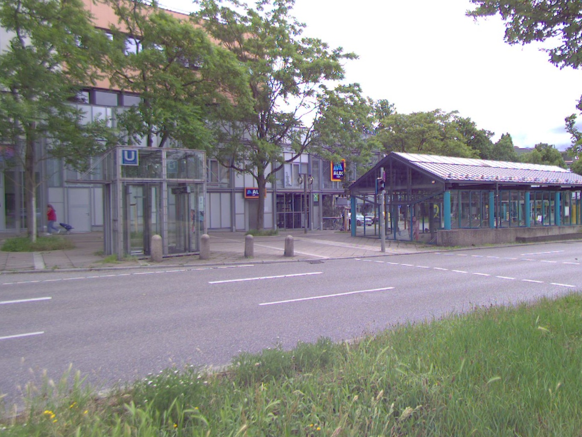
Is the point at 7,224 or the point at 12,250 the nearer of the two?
the point at 12,250

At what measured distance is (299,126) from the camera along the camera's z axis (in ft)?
95.3

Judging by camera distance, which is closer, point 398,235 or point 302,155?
point 398,235

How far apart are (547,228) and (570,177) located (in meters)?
5.37

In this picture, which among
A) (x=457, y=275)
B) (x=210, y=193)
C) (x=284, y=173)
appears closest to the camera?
(x=457, y=275)

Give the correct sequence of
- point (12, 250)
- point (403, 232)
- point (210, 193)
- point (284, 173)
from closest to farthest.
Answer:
point (12, 250)
point (403, 232)
point (210, 193)
point (284, 173)

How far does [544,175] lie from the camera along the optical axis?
24.1 m

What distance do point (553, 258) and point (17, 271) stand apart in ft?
50.0

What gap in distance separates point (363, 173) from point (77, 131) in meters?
14.1

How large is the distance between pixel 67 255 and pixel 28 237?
4.33 m

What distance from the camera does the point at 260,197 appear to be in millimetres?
26986

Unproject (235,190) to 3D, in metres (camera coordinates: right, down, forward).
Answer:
(-3.95, -1.99, 31.10)

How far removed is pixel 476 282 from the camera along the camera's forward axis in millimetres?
8447

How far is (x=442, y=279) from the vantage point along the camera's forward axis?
895 centimetres

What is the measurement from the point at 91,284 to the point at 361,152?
68.5 feet

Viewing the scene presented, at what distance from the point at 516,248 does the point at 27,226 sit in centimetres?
2179

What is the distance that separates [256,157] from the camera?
927 inches

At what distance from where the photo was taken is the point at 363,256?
14.6 meters

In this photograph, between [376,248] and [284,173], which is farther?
[284,173]

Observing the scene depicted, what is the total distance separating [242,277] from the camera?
9.94 metres

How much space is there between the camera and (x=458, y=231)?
19.1 meters

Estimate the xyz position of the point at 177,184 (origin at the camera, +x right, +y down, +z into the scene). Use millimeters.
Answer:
(-4436, -1312, 17279)

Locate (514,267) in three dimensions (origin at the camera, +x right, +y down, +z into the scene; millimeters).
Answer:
(5817, 1237, 10422)
